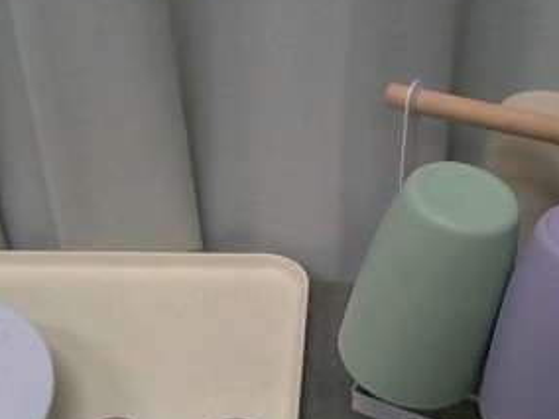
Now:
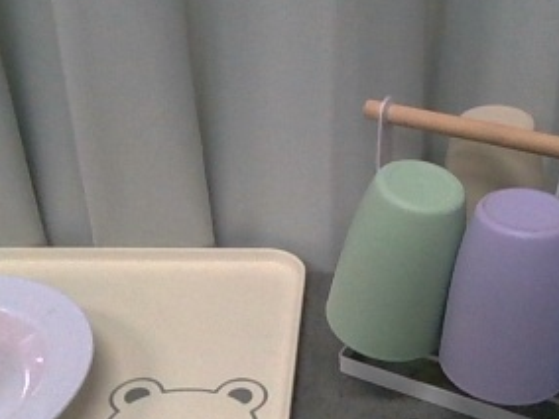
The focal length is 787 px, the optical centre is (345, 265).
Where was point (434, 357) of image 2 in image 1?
[472, 401]
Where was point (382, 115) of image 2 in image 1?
[409, 103]
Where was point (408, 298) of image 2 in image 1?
[444, 336]
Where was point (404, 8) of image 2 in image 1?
out of view
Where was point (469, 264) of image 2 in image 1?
[527, 299]
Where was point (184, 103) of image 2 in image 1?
[164, 84]
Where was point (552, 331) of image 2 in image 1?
out of view
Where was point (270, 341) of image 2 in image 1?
[268, 370]
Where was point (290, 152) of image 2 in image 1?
[291, 143]
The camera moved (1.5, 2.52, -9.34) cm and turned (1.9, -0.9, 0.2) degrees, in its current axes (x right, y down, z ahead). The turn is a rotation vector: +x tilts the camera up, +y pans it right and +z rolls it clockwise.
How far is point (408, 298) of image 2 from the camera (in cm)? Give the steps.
In image 1: (444, 336)
Lens distortion: small
Without the rotation = (444, 336) rotated by (-1.9, 0.9, -0.2) degrees = (457, 362)
Shift in y = 362 - 298 = 64 px
Pixels from centre = 362 - 265 = 97 px
Depth = (focal length × move down - pixels from centre × move ahead) / shift = (787 × 2.52 - 97 × (-9.34)) / 64 = (1983.24 - (-905.98)) / 64 = 2889.22 / 64 = 45.1 cm
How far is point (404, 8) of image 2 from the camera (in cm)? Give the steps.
In image 1: out of view, so can't triangulate
Depth by eye ≈ 55.7 cm
